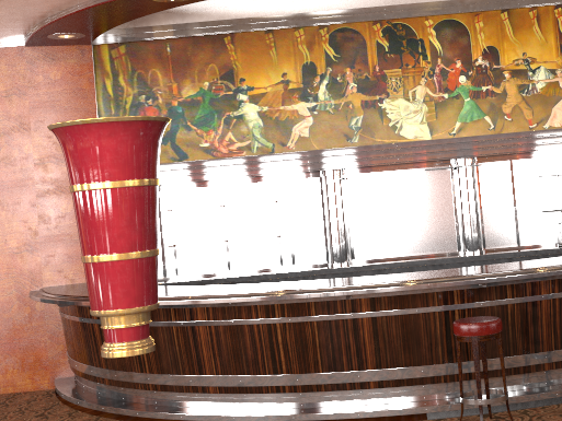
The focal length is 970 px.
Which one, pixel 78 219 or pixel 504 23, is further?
pixel 504 23

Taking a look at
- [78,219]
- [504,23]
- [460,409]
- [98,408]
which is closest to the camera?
[78,219]

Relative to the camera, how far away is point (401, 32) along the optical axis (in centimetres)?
1021

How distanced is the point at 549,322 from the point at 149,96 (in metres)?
5.11

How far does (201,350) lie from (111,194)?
4994 millimetres

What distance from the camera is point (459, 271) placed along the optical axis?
748cm

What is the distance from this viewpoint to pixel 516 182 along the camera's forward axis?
406 inches

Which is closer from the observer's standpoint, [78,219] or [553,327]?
[78,219]

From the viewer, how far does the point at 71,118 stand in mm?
10451

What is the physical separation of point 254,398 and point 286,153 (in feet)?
10.7

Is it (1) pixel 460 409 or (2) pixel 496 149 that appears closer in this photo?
(1) pixel 460 409

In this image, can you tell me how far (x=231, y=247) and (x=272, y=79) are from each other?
73.7 inches

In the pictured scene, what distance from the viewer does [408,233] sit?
34.3ft

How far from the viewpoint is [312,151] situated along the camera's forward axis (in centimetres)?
1029

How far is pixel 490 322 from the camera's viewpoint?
22.0 feet

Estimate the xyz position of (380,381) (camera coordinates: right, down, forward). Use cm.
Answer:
(76, 130, 743)

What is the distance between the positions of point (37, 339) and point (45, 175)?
5.53ft

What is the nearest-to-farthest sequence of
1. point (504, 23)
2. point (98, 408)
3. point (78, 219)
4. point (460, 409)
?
point (78, 219) < point (460, 409) < point (98, 408) < point (504, 23)

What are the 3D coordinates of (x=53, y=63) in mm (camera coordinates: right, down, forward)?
(-2362, -1539, 10406)

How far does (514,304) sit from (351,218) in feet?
11.2

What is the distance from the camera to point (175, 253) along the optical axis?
10705mm

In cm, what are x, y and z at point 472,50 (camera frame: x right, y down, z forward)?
(203, -170, 1013)

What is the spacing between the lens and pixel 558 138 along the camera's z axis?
10015 mm
